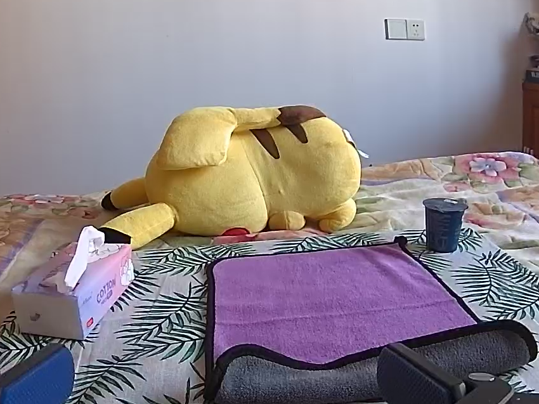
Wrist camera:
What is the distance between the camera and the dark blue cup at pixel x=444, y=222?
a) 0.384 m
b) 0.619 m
b
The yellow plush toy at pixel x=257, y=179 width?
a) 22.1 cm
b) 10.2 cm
a
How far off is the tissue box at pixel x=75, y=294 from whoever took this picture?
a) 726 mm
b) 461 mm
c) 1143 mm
b
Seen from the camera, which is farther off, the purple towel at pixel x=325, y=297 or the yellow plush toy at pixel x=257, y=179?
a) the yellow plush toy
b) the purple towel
a
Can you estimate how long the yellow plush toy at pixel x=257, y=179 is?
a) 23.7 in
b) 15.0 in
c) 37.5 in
b
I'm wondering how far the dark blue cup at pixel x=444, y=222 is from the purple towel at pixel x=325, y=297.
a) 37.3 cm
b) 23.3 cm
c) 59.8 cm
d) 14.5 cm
b
